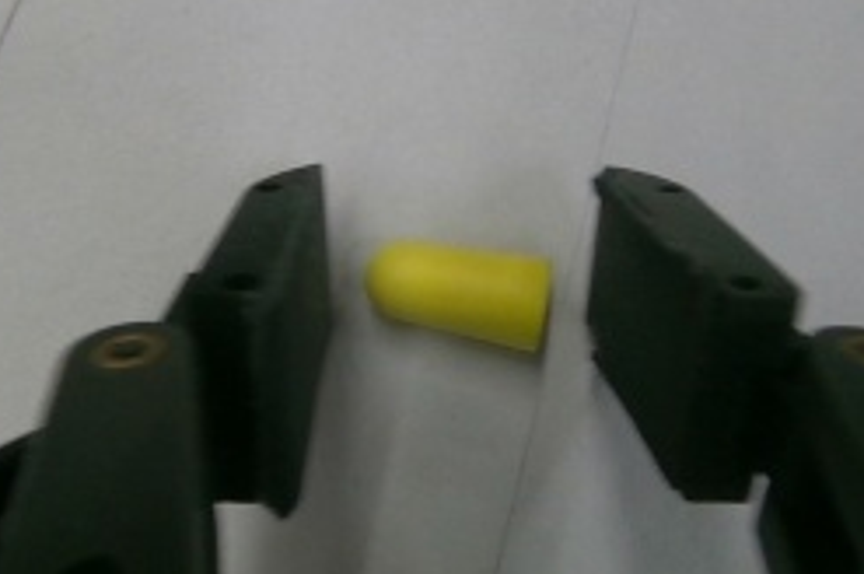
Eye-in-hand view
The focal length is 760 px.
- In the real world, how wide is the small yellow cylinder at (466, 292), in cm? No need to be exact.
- Probably around 1 cm.
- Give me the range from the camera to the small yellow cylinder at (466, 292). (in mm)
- 99 mm or so.
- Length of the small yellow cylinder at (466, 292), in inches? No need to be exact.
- About 1 in, I think.
